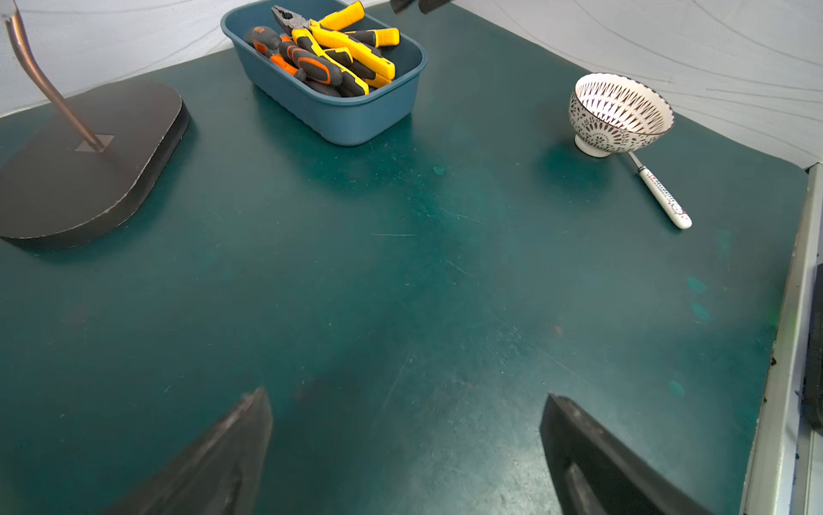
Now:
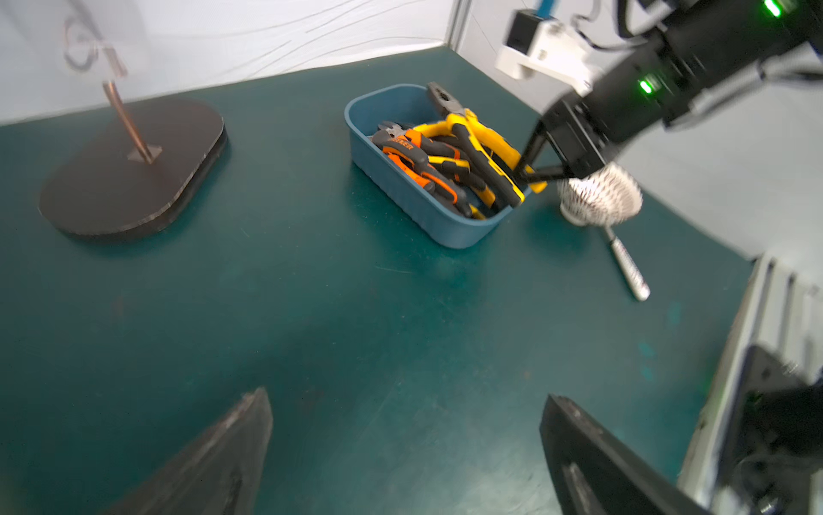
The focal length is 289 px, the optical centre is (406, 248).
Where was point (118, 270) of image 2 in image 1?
[78, 275]
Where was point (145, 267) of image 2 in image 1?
[108, 268]
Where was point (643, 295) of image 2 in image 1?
[685, 225]
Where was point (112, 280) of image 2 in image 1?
[71, 288]
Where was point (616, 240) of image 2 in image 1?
[643, 167]
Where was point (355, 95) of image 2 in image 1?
hidden
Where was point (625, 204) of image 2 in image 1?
[651, 121]
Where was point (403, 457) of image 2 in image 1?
[424, 443]
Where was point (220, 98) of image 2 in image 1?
[178, 77]
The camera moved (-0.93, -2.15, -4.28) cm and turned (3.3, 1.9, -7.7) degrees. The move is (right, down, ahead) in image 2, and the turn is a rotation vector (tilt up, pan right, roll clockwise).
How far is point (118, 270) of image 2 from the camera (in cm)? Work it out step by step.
Same point in image 1: (78, 275)
Lens distortion: small
Corrected for the turn = (78, 275) rotated by (-3.3, -1.9, 7.7) degrees = (52, 246)
Parallax in x = 52 - 118 = -66 px
Pixels from centre = 52 - 406 = -354 px
Depth = (focal length · move right - pixels from centre · move ahead) / parallax = (289 · (-0.93) - (-354) · (-4.28)) / (-66) = (-268.77 - 1515.12) / (-66) = -1783.89 / (-66) = 27.0 cm
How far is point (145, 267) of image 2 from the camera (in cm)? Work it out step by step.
Same point in image 1: (108, 268)
Lens distortion: small
Corrected for the turn = (108, 268) rotated by (-3.3, -1.9, 7.7) degrees = (86, 243)
Parallax in x = 86 - 145 = -59 px
Pixels from centre = 86 - 406 = -320 px
Depth = (focal length · move right - pixels from centre · move ahead) / parallax = (289 · (-0.93) - (-320) · (-4.28)) / (-59) = (-268.77 - 1369.6) / (-59) = -1638.37 / (-59) = 27.8 cm
